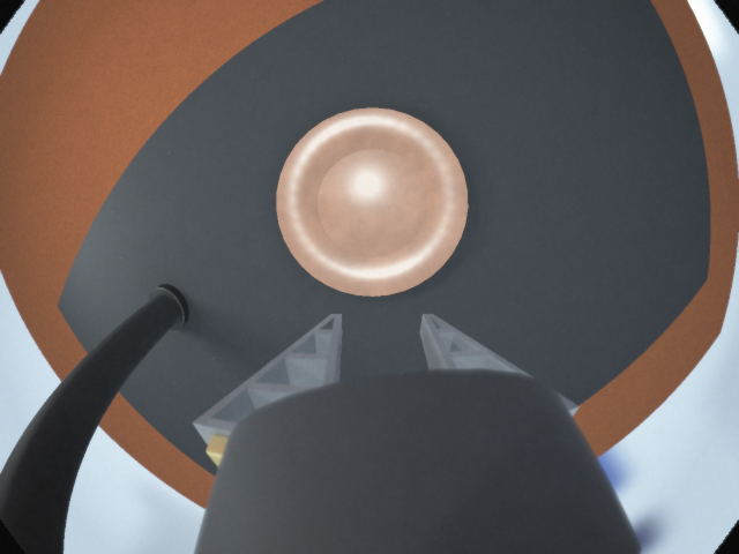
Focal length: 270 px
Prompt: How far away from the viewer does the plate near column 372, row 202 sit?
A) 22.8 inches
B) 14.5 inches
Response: B

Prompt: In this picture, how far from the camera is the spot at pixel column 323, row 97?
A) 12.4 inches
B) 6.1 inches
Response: A

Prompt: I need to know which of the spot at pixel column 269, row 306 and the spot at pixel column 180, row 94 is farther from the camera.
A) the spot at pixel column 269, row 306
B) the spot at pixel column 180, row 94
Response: B

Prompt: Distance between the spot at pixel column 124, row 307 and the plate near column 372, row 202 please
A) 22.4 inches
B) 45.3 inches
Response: A

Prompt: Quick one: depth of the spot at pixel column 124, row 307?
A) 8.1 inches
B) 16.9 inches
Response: B

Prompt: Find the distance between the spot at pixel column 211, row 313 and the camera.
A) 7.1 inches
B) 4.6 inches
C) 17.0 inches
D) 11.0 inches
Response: C

